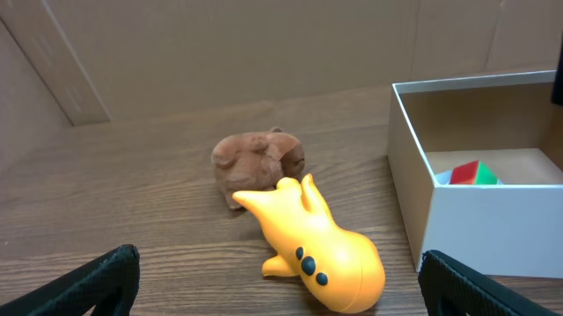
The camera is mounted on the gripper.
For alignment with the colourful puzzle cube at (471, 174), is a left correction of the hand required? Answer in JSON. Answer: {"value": false}
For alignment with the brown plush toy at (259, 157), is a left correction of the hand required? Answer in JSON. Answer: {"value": true}
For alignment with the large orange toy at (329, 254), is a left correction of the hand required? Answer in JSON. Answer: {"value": false}
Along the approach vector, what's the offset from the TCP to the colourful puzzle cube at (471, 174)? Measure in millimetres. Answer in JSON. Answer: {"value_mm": 147}
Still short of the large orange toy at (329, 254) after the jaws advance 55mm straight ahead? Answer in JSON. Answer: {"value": true}
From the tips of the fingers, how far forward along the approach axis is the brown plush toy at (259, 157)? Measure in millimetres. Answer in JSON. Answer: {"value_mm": 224}
